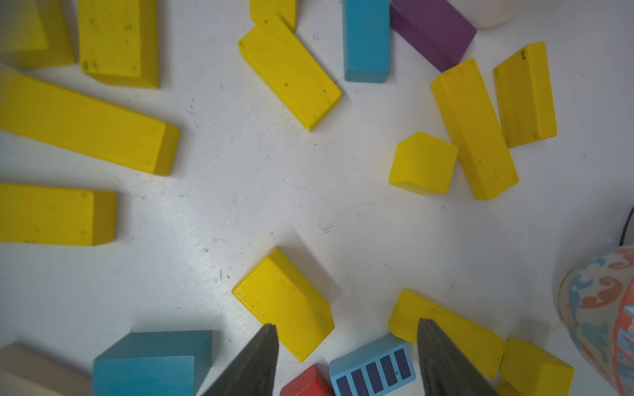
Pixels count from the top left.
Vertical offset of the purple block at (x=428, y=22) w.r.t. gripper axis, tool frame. 12.6 cm up.
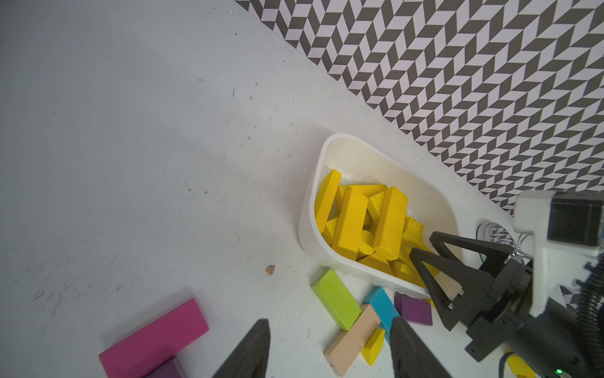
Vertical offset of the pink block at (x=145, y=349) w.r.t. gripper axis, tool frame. 7.6 cm down.
